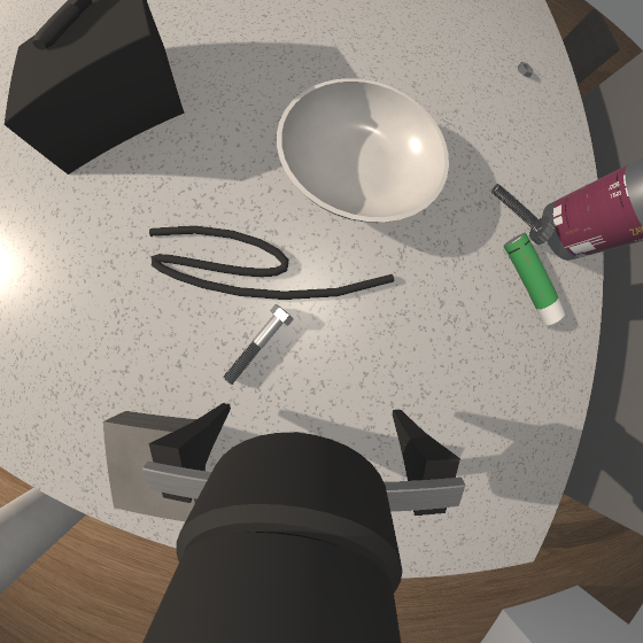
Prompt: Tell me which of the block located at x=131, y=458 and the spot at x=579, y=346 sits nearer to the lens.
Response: Looks like the block located at x=131, y=458.

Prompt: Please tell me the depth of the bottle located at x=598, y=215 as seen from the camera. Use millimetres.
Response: Depth: 162 mm.

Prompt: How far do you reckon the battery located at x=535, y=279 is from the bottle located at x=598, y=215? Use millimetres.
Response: 70 mm

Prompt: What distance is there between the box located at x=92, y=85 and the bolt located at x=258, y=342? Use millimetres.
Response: About 196 mm, straight-line.

